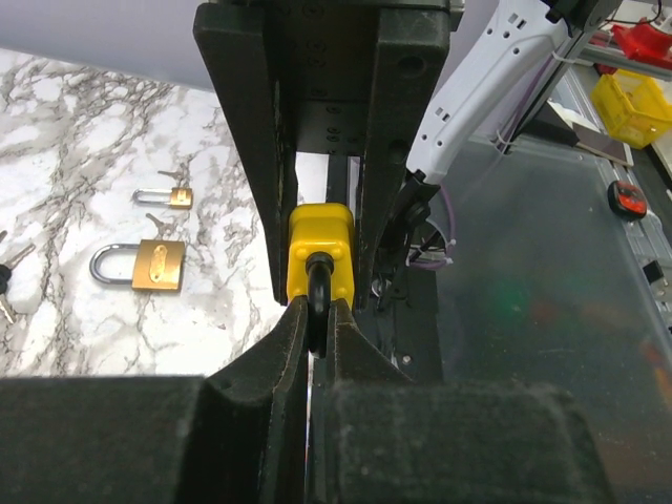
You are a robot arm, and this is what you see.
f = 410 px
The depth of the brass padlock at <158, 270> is 0.48 m.
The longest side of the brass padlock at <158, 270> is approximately 0.10 m.
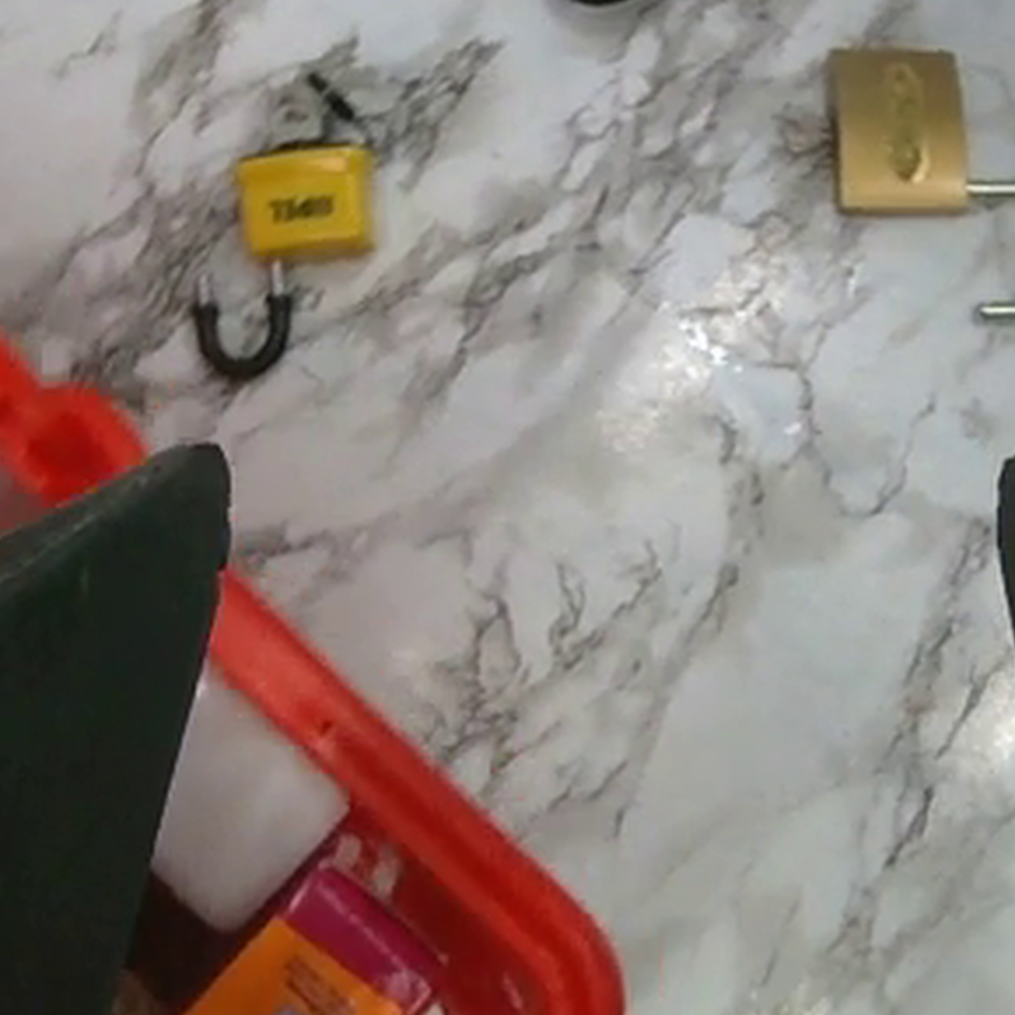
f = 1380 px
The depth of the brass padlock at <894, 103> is 0.53 m.
